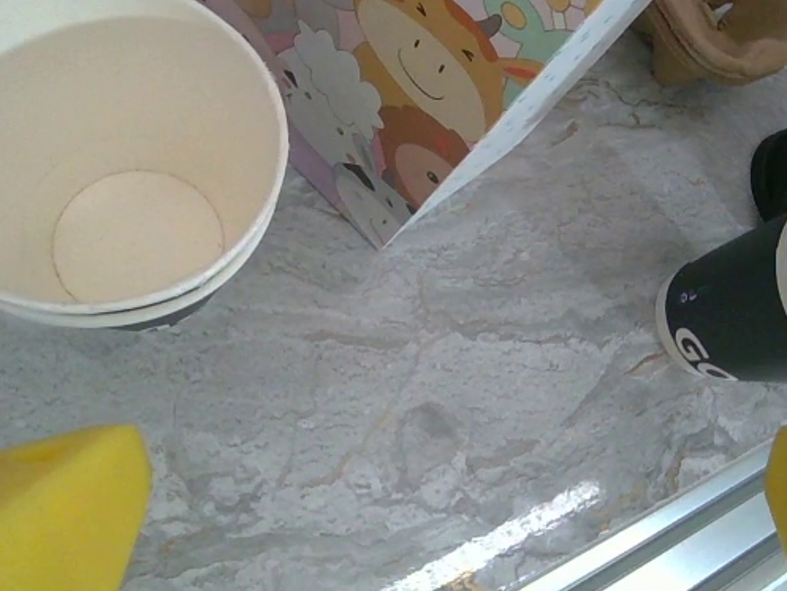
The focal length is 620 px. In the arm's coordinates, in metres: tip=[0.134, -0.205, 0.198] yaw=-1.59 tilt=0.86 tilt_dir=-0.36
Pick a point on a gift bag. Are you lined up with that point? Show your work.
Gift bag: pixel (409, 5)
Spot straight below the gripper: (296, 457)
Gap right in the image ≈ 0.003 m
Gap up in the image ≈ 0.116 m
Image right, in the arm's axes = (cos(yaw), sin(yaw)) = (cos(-1.59), sin(-1.59)) = (-0.019, -1.000)
Image up, in the arm's axes = (-sin(yaw), cos(yaw)) = (1.000, -0.019)
Move = gap right × image right + gap up × image up = 0.003 × (-0.019, -1.000) + 0.116 × (1.000, -0.019) = (0.116, -0.005) m
Goal = tip + move = (0.134, -0.205) + (0.116, -0.005) = (0.250, -0.210) m
Length of the move = √(0.116² + (-0.005)²) = 0.116 m
Lined up (within 0.02 m)? 0.116 ≥ 0.02, so no
